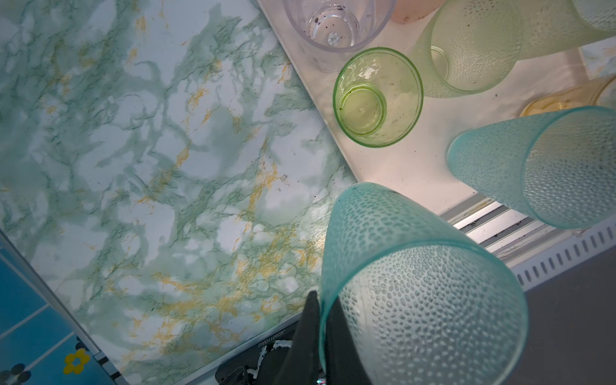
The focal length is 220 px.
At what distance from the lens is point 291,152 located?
264mm

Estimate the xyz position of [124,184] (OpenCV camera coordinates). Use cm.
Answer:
(-25.0, 0.7, 27.2)

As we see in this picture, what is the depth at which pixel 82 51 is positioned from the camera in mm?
247

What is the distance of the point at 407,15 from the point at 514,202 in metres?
0.196

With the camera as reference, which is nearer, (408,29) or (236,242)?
(408,29)

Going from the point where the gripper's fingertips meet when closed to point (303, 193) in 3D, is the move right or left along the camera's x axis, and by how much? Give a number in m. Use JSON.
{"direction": "left", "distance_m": 0.021}

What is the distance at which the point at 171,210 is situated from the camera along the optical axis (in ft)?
0.909

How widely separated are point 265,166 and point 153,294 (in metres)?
0.233

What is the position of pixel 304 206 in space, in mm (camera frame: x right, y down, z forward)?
(-21, 33, 275)

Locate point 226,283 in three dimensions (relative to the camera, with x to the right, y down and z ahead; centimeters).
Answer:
(-12.9, 13.4, 29.3)

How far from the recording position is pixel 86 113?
0.258m

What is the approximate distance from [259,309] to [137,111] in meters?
0.283

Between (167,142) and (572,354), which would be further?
(572,354)

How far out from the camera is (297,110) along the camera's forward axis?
0.840 feet

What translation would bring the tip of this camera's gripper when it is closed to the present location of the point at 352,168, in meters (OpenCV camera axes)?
(0.037, -0.062, 0.163)

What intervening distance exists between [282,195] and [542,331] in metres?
0.396

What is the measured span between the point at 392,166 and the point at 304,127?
0.115 metres

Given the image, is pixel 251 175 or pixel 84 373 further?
pixel 84 373

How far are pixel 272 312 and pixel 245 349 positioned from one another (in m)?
0.062

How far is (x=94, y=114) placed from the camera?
10.17 inches

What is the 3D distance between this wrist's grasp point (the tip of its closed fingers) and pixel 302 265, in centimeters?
20.3

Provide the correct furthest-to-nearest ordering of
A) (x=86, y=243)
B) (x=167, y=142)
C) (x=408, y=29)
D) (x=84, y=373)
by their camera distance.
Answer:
1. (x=84, y=373)
2. (x=86, y=243)
3. (x=167, y=142)
4. (x=408, y=29)

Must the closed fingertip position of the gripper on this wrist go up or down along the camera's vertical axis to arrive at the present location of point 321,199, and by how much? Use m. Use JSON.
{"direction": "up", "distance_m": 0.027}

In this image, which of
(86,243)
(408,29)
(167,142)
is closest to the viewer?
(408,29)

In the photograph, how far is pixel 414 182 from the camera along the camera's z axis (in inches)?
10.46

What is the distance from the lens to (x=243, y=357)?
298mm

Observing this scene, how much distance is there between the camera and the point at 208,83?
0.252 m
